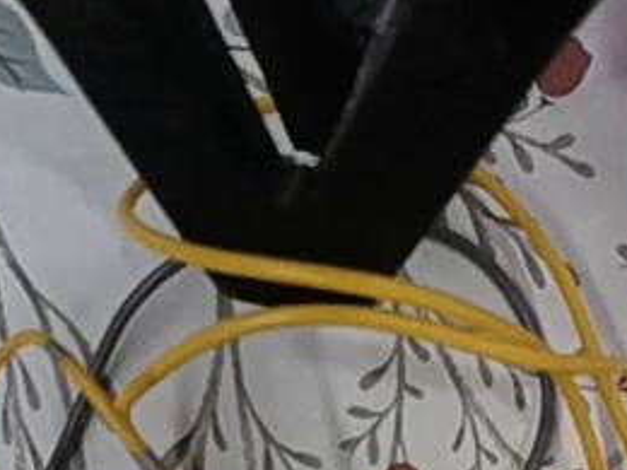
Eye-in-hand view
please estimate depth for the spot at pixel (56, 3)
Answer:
0.056 m
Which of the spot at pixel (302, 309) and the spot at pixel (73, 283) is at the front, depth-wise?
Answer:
The spot at pixel (302, 309)
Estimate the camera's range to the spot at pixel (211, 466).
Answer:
0.098 m
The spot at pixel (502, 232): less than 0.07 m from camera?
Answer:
No
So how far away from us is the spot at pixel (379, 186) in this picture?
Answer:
0.064 m
